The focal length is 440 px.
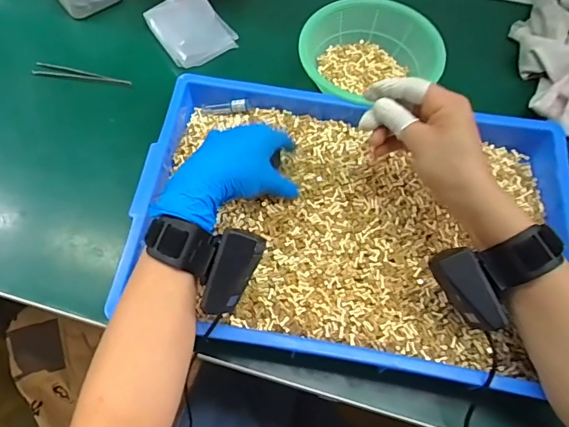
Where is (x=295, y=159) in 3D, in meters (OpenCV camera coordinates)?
(0.011, -0.059, 0.490)

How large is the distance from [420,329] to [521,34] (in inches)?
17.26

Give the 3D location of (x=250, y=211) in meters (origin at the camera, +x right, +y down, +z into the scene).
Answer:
(-0.035, -0.001, 0.433)

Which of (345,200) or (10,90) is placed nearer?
(345,200)

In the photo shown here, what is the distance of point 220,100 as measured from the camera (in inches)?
20.47

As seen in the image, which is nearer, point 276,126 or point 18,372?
point 276,126

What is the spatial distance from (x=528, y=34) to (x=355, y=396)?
1.689 ft

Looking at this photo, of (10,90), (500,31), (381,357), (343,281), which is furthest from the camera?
(500,31)

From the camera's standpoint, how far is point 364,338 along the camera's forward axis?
39.9 cm

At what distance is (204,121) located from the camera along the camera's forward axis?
1.683ft

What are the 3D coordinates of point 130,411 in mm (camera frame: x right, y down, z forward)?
(-111, 142, 300)

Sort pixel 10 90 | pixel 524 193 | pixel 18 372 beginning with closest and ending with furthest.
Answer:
pixel 524 193, pixel 10 90, pixel 18 372

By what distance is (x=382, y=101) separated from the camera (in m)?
0.397

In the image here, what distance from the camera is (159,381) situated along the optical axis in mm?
324

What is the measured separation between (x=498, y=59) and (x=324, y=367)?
482mm

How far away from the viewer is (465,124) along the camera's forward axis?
0.371m

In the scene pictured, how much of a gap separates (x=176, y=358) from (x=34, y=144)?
1.149 feet

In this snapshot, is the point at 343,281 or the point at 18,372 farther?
the point at 18,372

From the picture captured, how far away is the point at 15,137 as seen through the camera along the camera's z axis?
51.9cm

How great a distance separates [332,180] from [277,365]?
0.192m

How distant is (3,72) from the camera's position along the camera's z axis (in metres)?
0.549

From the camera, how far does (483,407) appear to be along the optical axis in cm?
41.0

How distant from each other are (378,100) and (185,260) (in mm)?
218
